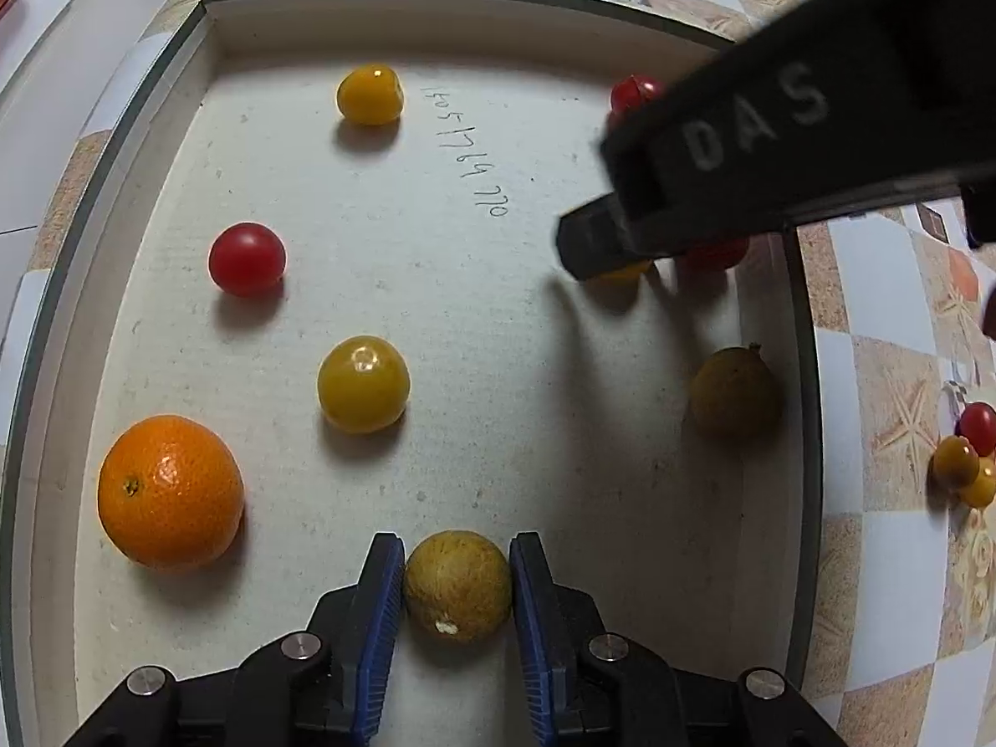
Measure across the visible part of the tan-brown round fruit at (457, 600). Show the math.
Actual size ~ 2.5 cm
Opposite edges: (457, 530), (457, 642)
Size in pixels = 642 - 530 = 112 px
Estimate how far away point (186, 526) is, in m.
0.102
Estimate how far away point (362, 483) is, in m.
0.132
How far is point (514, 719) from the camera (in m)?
0.122
